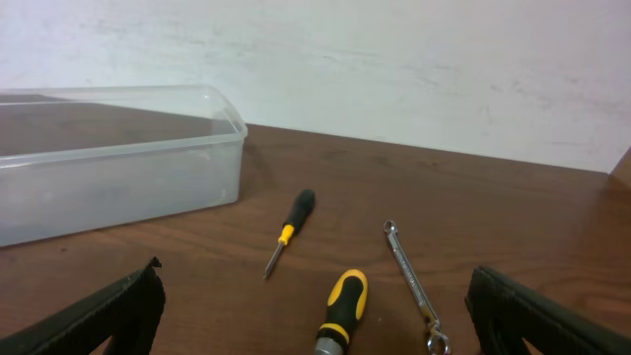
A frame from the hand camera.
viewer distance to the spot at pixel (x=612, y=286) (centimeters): 34.9
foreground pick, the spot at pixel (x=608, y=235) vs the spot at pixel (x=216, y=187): spot at pixel (x=216, y=187)
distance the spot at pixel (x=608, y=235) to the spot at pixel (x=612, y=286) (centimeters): 11.9
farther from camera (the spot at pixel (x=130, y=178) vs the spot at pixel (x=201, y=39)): spot at pixel (x=201, y=39)
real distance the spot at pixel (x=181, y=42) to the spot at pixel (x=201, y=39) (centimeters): 3.5
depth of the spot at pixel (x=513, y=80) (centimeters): 52.7
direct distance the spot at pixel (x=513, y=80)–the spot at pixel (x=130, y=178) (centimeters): 57.9
